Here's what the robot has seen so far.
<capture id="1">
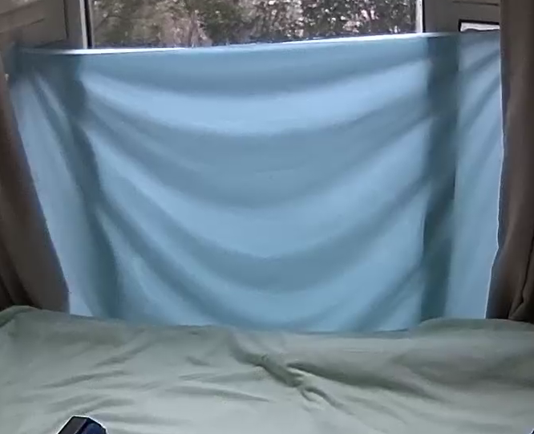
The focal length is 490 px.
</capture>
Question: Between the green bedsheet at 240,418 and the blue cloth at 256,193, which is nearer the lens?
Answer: green bedsheet

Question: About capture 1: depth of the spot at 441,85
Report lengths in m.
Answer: 1.051

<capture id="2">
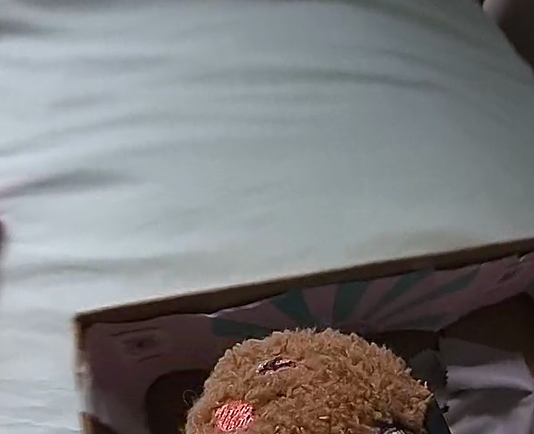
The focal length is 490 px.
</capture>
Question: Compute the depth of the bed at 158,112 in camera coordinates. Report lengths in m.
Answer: 0.409

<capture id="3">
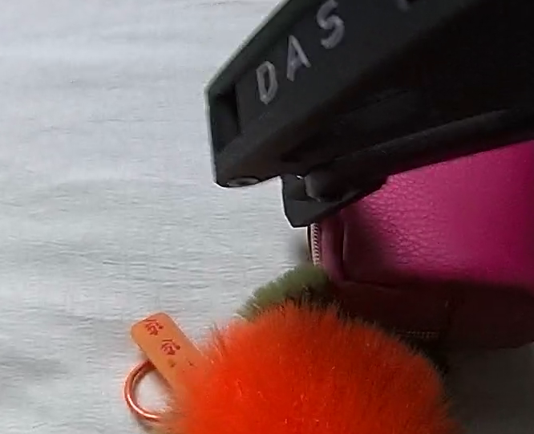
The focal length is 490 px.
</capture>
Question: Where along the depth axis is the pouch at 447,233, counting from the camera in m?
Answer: 0.109

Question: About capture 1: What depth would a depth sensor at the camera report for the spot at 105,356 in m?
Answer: 1.034

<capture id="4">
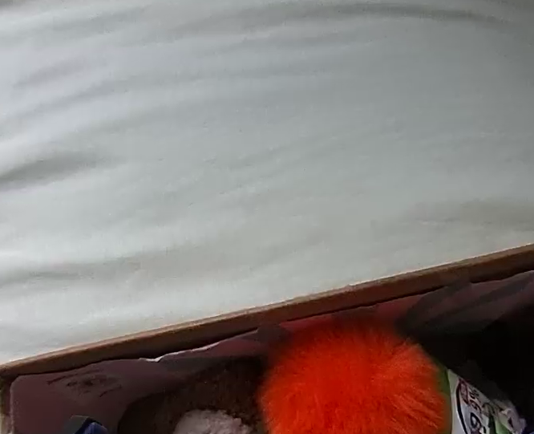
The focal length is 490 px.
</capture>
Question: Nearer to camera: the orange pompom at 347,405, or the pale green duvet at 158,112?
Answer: orange pompom

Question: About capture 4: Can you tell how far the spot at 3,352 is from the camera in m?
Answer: 0.264

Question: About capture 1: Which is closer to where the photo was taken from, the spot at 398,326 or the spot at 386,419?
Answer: spot at 386,419

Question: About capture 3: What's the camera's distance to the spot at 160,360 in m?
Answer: 0.132

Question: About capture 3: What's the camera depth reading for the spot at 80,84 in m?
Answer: 0.194

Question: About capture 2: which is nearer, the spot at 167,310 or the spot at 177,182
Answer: spot at 167,310

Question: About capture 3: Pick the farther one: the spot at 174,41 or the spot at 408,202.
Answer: spot at 174,41

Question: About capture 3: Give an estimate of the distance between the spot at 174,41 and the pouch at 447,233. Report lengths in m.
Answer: 0.153

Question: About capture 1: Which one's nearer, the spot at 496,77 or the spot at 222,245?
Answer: spot at 496,77

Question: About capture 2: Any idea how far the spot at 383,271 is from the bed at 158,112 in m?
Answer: 0.253

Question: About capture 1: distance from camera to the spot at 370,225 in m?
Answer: 1.191

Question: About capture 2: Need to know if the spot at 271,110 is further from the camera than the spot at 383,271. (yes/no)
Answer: Yes.

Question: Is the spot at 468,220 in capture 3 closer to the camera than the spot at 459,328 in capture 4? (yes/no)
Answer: Yes.

